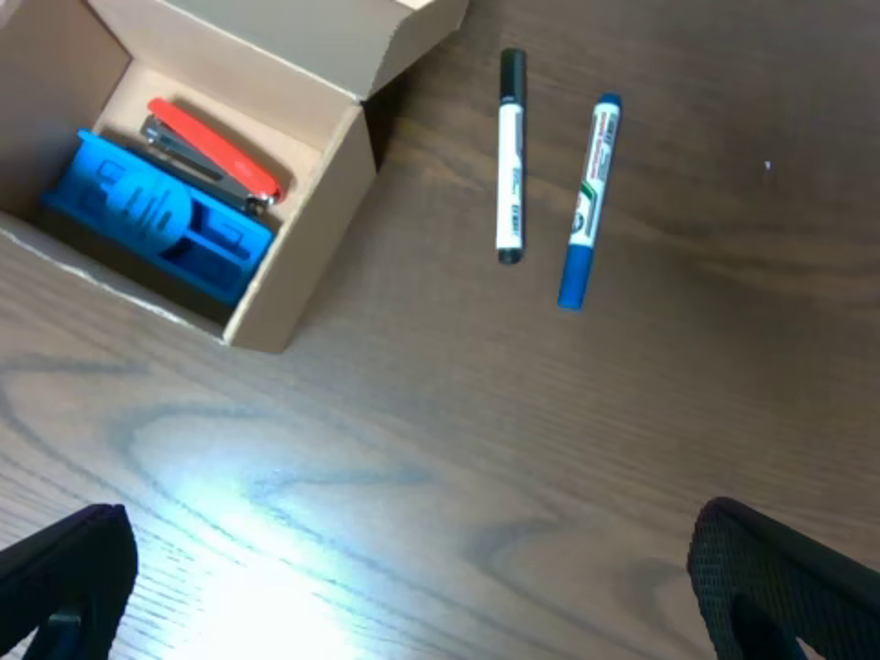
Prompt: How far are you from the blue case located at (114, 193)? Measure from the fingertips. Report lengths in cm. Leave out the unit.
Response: 33.9

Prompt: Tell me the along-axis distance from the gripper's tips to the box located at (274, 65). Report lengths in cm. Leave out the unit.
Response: 25.2

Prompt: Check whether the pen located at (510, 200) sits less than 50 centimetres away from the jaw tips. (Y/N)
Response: Y.

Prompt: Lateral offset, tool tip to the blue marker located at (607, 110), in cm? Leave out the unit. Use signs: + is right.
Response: 12.4

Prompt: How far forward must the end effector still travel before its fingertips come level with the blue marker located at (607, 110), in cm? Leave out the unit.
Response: 32.3

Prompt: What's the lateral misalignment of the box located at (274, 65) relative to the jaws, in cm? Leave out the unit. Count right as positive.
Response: -6.7

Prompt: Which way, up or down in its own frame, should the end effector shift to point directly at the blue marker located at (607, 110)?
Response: up

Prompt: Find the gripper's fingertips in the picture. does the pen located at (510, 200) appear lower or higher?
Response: Higher.

